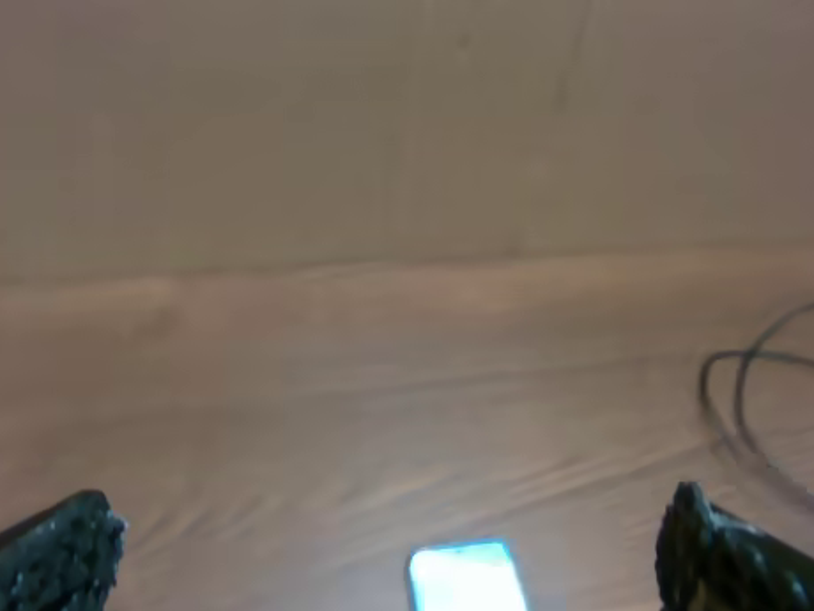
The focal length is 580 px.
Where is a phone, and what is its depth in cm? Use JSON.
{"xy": [469, 601], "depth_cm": 39.7}
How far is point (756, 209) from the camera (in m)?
0.69
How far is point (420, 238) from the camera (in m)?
0.62
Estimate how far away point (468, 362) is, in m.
0.55
